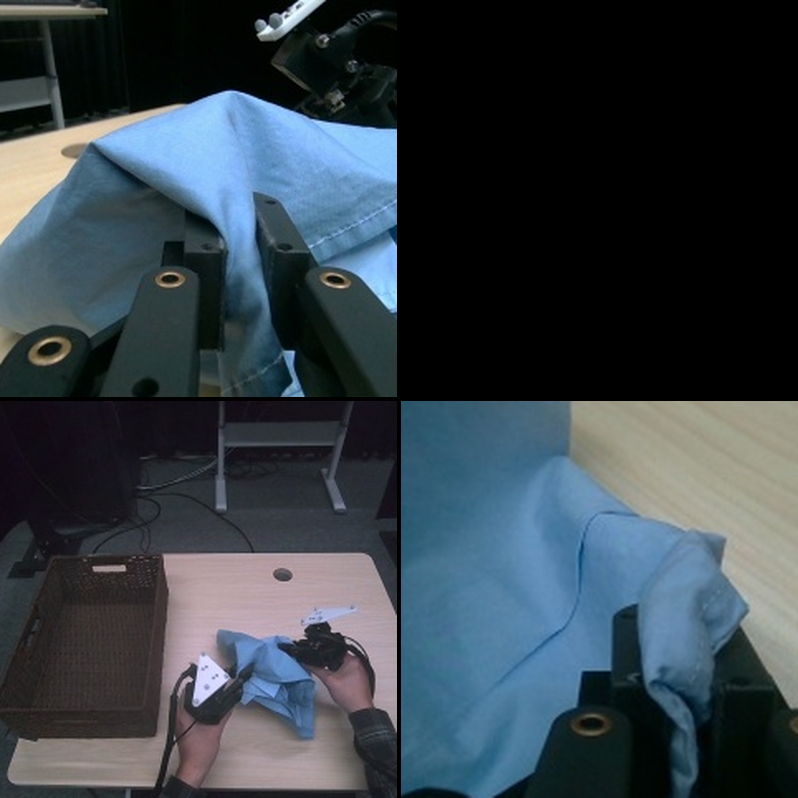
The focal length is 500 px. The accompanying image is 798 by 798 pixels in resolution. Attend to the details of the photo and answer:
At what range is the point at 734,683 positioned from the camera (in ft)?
0.245

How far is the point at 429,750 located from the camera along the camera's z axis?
0.540 feet

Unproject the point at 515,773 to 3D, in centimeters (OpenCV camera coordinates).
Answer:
(-2.4, 5.1, 14.7)

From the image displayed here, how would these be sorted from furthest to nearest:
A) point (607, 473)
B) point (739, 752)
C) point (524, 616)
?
point (607, 473) > point (524, 616) > point (739, 752)

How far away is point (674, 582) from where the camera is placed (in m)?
0.092

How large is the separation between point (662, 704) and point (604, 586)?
82 millimetres

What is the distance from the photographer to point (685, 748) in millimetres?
76

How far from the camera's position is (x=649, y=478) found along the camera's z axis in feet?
0.679

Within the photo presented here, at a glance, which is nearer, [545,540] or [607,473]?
[545,540]

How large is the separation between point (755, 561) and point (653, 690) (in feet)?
0.378

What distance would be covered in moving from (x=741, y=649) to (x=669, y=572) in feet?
0.065

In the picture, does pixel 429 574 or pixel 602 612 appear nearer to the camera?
pixel 602 612

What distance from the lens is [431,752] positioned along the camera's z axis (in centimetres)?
16.4

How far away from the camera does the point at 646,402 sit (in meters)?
0.234

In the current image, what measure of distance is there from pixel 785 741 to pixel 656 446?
17.4cm

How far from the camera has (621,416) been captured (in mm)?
231

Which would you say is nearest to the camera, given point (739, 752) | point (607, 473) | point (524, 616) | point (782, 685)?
point (739, 752)

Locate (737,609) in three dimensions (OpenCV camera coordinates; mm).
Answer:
(25, 2, 91)

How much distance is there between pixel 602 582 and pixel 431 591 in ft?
0.222

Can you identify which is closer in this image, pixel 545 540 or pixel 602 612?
pixel 602 612

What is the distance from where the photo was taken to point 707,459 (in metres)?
0.208

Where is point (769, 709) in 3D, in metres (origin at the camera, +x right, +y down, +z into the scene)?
(0.025, 0.016, 0.073)
